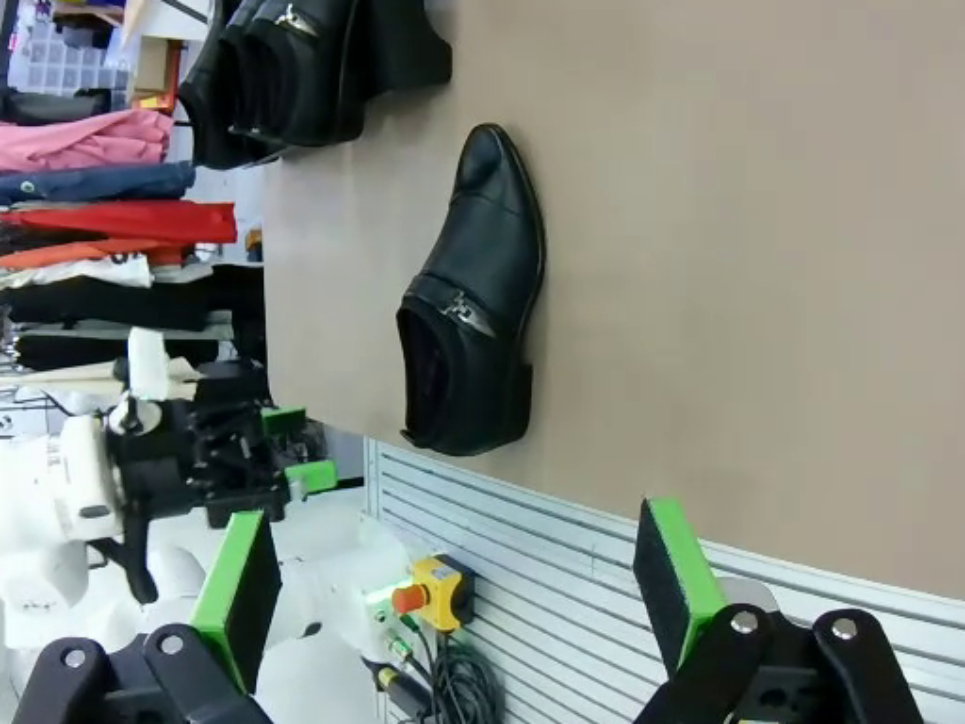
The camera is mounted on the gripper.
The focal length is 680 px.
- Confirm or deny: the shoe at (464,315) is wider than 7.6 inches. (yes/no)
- no
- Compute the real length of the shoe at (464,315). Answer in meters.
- ~0.27 meters
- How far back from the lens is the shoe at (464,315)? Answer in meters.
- ~0.52 meters
